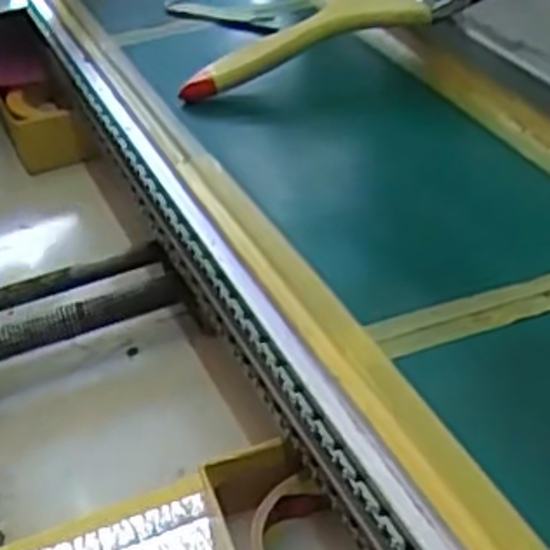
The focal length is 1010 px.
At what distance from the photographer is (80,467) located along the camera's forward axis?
55.4 centimetres

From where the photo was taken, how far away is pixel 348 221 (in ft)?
1.71

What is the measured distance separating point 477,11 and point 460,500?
1.459 feet

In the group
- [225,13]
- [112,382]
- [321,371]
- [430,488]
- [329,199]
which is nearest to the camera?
[430,488]

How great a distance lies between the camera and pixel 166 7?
2.529 ft

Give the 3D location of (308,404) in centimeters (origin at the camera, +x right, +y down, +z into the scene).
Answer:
(1.4, 5.5, 42.4)

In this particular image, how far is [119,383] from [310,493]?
0.18 m

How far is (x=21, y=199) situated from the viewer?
0.81 metres

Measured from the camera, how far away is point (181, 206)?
55.6 cm

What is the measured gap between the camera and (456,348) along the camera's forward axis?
0.42 meters

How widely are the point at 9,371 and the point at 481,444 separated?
340 mm

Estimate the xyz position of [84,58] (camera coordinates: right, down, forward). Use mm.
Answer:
(-141, -160, 744)

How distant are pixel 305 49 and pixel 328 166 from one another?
10.7cm

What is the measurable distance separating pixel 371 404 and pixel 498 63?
11.16 inches

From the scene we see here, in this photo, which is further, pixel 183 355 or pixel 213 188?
pixel 183 355

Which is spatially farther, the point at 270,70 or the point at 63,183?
the point at 63,183

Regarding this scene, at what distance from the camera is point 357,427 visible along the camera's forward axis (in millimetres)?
394

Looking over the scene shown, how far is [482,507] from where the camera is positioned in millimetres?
346

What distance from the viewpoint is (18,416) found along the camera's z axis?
58.7 centimetres

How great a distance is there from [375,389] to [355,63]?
309mm

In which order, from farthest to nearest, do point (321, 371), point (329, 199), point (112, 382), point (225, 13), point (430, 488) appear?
point (225, 13) → point (112, 382) → point (329, 199) → point (321, 371) → point (430, 488)

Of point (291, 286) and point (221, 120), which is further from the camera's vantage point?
point (221, 120)

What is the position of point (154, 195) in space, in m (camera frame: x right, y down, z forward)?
(-0.070, -0.046, 0.581)
